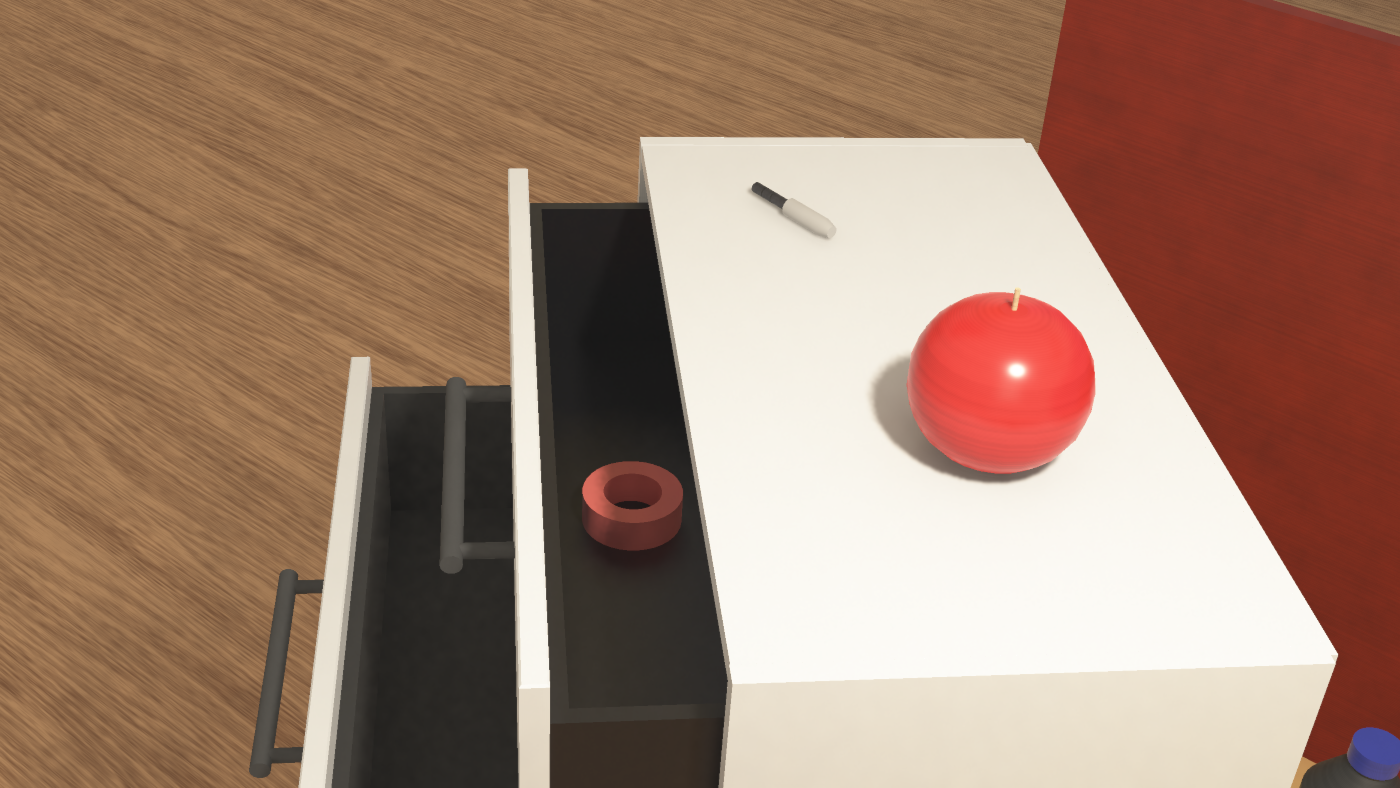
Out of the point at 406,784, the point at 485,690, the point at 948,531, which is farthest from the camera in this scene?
the point at 485,690

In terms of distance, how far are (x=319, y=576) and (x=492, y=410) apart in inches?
56.48

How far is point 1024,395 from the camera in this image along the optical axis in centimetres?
70.7

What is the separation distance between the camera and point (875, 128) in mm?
3810

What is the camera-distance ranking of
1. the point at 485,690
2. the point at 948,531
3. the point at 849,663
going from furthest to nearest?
the point at 485,690
the point at 948,531
the point at 849,663

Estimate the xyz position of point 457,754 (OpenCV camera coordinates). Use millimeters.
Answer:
(-138, 205, 951)

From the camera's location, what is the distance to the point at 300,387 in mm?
2835

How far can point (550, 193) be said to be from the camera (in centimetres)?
346.3

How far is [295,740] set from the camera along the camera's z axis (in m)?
2.173

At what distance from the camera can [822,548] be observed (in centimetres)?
70.5

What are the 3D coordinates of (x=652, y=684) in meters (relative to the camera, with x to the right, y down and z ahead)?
(-0.023, 0.142, 0.817)

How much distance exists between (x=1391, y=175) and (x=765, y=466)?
81.9 centimetres

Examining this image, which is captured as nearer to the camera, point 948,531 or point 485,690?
point 948,531

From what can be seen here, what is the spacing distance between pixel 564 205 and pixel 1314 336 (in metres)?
0.749

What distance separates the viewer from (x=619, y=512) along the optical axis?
2.941ft

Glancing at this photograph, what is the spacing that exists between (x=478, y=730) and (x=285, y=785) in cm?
124.5

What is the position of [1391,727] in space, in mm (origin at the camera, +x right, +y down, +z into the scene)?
(644, 310, 1559)

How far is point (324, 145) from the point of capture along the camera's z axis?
3588 millimetres

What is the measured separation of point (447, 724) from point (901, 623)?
0.390 m

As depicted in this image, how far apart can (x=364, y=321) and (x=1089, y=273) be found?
88.96 inches

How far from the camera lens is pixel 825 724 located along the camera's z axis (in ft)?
2.138
